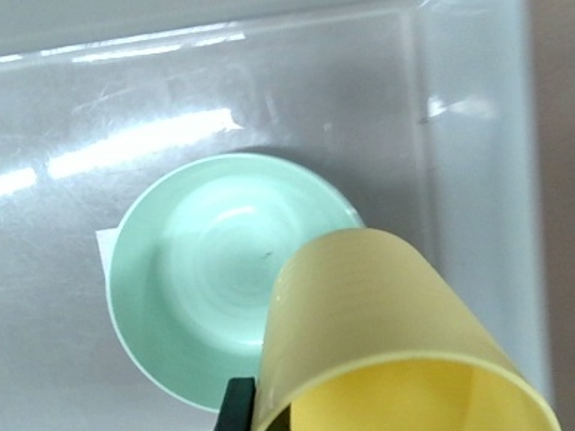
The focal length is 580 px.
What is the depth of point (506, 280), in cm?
21.8
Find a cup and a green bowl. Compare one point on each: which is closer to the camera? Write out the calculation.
Cup: at (350, 348), depth ≈ 11.9 cm
Green bowl: at (208, 237), depth ≈ 29.6 cm
Compare the depths: 11.9 < 29.6
Answer: cup
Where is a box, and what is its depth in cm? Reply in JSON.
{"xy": [346, 42], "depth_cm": 28.0}
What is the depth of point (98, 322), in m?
0.305
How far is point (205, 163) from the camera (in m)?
0.272
